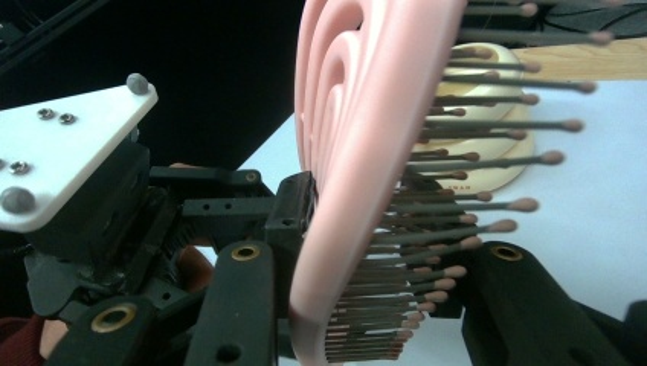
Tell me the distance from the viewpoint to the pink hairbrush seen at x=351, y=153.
Approximately 5.0 centimeters.
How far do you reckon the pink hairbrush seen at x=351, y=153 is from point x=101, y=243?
Roughly 12.4 centimeters.
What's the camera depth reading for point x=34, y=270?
It's 12.8 centimeters away.
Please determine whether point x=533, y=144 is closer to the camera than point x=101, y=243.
no
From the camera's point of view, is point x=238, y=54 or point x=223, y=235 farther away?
It's point x=238, y=54.
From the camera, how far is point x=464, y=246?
I'd estimate 7.5 centimeters.
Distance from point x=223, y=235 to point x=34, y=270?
About 7.2 centimeters.
